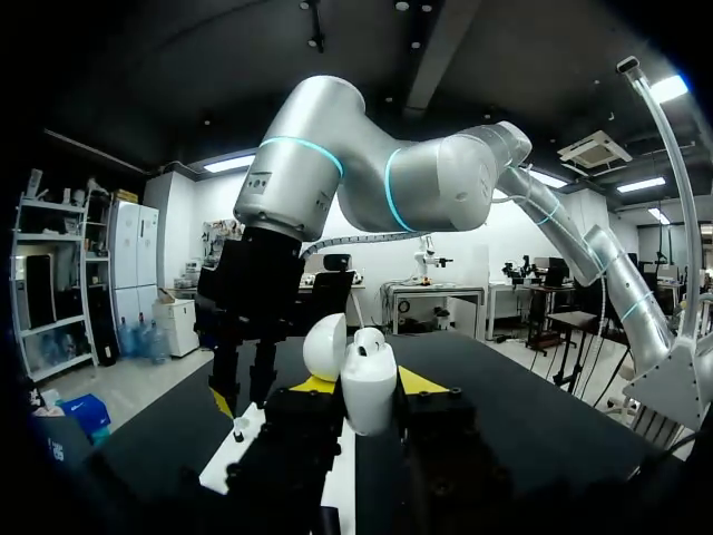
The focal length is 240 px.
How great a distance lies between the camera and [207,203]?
2933 millimetres

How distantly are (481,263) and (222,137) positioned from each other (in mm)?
4063

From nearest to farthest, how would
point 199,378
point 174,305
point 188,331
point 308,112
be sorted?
point 308,112
point 199,378
point 174,305
point 188,331

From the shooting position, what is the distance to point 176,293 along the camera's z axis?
95.43 inches

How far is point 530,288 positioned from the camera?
7.584ft

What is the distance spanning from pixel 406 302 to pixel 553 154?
389.7cm

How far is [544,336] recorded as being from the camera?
7.859 ft

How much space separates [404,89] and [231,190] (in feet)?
9.361

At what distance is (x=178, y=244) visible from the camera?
263.6 centimetres

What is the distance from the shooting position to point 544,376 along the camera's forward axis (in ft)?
5.196

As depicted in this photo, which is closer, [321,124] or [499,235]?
[321,124]

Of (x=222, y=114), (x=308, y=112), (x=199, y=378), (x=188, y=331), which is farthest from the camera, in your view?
(x=222, y=114)

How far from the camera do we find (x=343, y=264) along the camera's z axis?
2.083 meters

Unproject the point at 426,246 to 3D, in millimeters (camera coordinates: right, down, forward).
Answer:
(626, -398, 2703)

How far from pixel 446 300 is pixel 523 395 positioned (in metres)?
3.049

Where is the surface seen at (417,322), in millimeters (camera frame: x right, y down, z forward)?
(580, 549, 3014)

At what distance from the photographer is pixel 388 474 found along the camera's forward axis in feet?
0.594

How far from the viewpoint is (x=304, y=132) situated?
17.8 centimetres

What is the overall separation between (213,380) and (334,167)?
0.776ft

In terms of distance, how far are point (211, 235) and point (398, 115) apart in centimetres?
326.5

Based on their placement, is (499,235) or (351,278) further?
(499,235)

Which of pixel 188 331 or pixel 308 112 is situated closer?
pixel 308 112

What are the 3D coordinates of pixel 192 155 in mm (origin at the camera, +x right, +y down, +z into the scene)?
(-2748, -1906, 2395)
